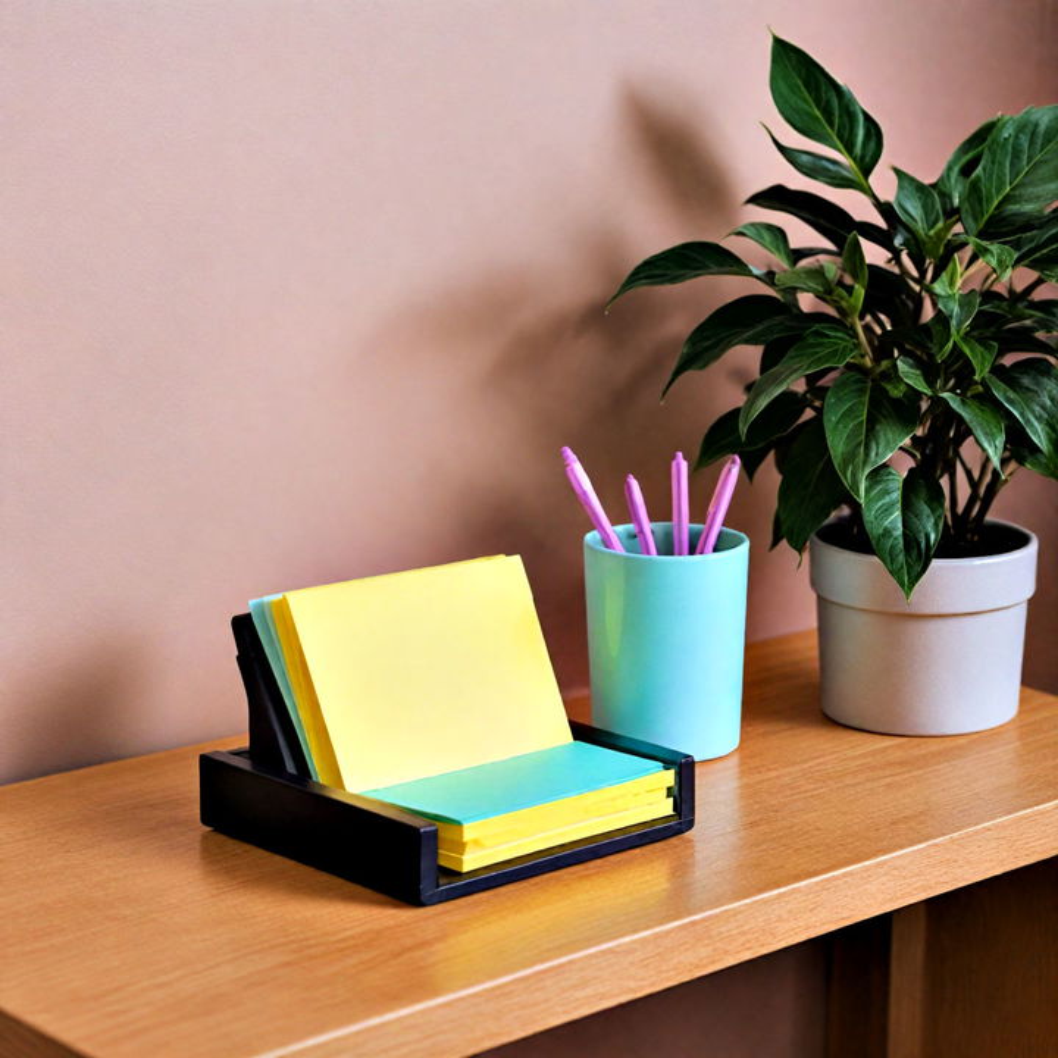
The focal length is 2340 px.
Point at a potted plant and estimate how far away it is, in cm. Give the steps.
Location: (897, 396)
Opposite edges: (814, 60), (926, 731)
Size in pixels = sqrt((926 - 814)^2 + (731 - 60)^2) = 680 px
Physical size: about 28.5 cm
Depth = focal length * physical size / size in pixels = 2340 * 28.5 / 680 = 98.1 cm
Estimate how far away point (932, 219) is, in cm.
97.5
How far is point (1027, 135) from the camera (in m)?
0.95
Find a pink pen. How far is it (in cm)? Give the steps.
Location: (681, 506)
Opposite edges: (679, 453), (682, 553)
Size in pixels = sqrt((682 - 679)^2 + (553 - 453)^2) = 100 px
Physical size: about 4.1 cm
Depth = focal length * physical size / size in pixels = 2340 * 4.1 / 100 = 95.9 cm
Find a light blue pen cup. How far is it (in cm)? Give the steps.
Location: (669, 639)
Opposite edges: (657, 522), (684, 751)
Size in pixels = sqrt((684 - 657)^2 + (751 - 522)^2) = 231 px
Physical size: about 9.2 cm
Depth = focal length * physical size / size in pixels = 2340 * 9.2 / 231 = 93.2 cm
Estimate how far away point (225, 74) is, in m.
0.93
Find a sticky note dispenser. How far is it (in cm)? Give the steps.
Location: (375, 826)
Opposite edges: (199, 778), (684, 830)
Size in pixels = sqrt((684 - 199)^2 + (830 - 778)^2) = 488 px
Physical size: about 17.6 cm
Depth = focal length * physical size / size in pixels = 2340 * 17.6 / 488 = 84.4 cm
